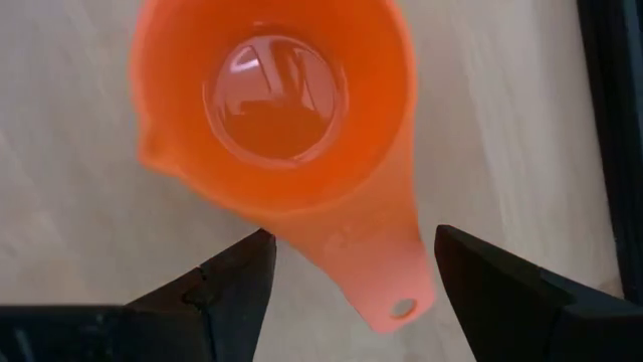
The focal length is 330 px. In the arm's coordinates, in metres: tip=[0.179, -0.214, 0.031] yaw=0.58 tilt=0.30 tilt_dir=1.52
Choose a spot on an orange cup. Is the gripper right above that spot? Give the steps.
Orange cup: at (273, 79)
Spot straight below the gripper: (354, 238)
Gap right in the image ≈ -0.025 m
Gap up in the image ≈ 0.056 m
Image right, in the arm's axes = (cos(yaw), sin(yaw)) = (cos(0.58), sin(0.58)) = (0.836, 0.548)
Image up, in the arm's axes = (-sin(yaw), cos(yaw)) = (-0.548, 0.836)
Move = gap right × image right + gap up × image up = -0.025 × (0.836, 0.548) + 0.056 × (-0.548, 0.836) = (-0.052, 0.033) m
Target = tip + move = (0.179, -0.214) + (-0.052, 0.033) = (0.127, -0.181) m
Distance to move = √((-0.052)² + 0.033²) = 0.062 m
Lined up (within 0.02 m)? 0.062 ≥ 0.02, so no
